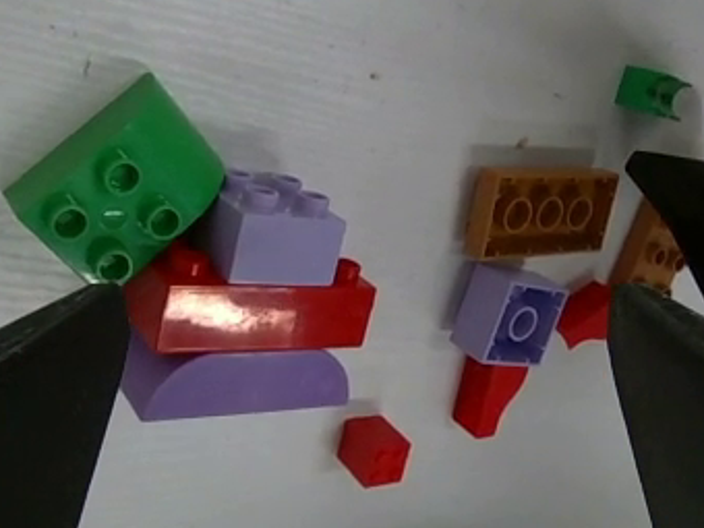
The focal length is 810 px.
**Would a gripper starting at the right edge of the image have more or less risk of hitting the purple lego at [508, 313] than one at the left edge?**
more

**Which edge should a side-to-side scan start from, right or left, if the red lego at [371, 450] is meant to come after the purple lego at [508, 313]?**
right

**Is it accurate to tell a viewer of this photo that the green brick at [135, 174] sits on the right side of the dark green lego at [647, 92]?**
no

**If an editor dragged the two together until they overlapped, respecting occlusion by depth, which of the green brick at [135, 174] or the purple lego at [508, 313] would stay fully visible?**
the green brick

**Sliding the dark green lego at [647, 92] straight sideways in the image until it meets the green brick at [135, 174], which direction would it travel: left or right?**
left

